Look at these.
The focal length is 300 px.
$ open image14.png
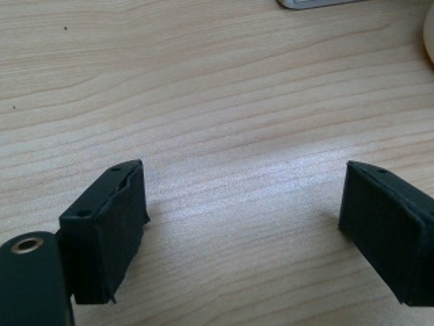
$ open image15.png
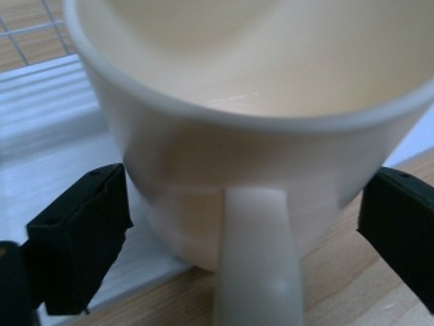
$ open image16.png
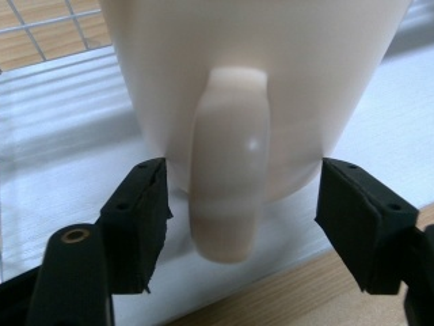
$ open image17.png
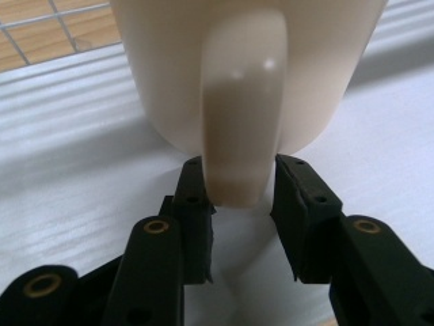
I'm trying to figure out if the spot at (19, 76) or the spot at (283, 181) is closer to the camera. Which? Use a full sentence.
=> Of the spot at (283, 181) and the spot at (19, 76), the one nearer the lens is the spot at (283, 181).
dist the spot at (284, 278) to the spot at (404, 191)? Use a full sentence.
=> From the spot at (284, 278) to the spot at (404, 191) it is 6.0 cm.
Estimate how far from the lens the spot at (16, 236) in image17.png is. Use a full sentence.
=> The image puts the spot at (16, 236) in image17.png at a depth of 10.9 cm.
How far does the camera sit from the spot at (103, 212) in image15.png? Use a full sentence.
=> The depth of the spot at (103, 212) in image15.png is 7.7 cm.
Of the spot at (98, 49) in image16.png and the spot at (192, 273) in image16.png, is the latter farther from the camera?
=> no
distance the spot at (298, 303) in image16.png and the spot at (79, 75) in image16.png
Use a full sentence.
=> Taking depth into account, the spot at (298, 303) in image16.png and the spot at (79, 75) in image16.png are 15.9 cm apart.
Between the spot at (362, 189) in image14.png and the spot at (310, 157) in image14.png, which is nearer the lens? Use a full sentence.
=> Out of the spot at (310, 157) in image14.png and the spot at (362, 189) in image14.png, closest to the camera is the spot at (362, 189) in image14.png.
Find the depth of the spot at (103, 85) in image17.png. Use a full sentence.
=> Measured from the camera, the spot at (103, 85) in image17.png is 14.1 cm away.
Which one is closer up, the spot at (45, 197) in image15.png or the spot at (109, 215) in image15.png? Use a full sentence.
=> Of the spot at (45, 197) in image15.png and the spot at (109, 215) in image15.png, the lower depth value goes to the spot at (109, 215) in image15.png.
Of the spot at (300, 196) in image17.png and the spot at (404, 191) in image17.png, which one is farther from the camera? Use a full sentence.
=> Between the spot at (300, 196) in image17.png and the spot at (404, 191) in image17.png, the one that lies farther from the camera is the spot at (404, 191) in image17.png.
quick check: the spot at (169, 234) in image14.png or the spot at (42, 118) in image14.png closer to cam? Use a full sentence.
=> Looking at the spot at (169, 234) in image14.png and the spot at (42, 118) in image14.png, the camera sits closer to the spot at (169, 234) in image14.png.
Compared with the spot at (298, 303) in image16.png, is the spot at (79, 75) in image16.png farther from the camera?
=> yes
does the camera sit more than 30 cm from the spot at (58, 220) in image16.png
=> no
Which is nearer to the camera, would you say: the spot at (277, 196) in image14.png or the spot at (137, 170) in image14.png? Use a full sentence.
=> Between the spot at (277, 196) in image14.png and the spot at (137, 170) in image14.png, the lens is nearest to the spot at (137, 170) in image14.png.
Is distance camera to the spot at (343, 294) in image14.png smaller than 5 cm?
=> no
